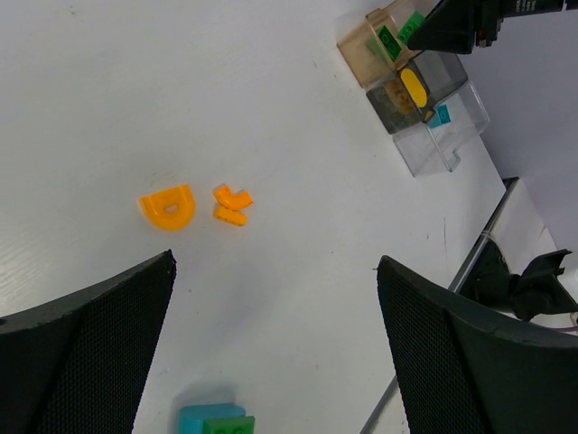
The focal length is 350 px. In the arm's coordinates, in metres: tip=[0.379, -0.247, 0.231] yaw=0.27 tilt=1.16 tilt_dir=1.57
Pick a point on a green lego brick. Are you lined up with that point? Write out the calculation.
Green lego brick: at (416, 20)
Going straight down, the gripper lands at: (161, 277)
Gap right in the picture: about 0.265 m
Gap up in the picture: about 0.327 m
Picture right, in the arm's axes = (cos(yaw), sin(yaw)) = (cos(0.27), sin(0.27)) = (0.964, 0.267)
Picture up, in the arm's axes = (-sin(yaw), cos(yaw)) = (-0.267, 0.964)
Move = gap right * picture right + gap up * picture up = 0.265 * (0.964, 0.267) + 0.327 * (-0.267, 0.964) = (0.168, 0.386) m
Target = tip + move = (0.379, -0.247) + (0.168, 0.386) = (0.547, 0.139) m
Distance to move = sqrt(0.168^2 + 0.386^2) = 0.421 m
Lined up (within 0.02 m)? 0.421 >= 0.02, so no
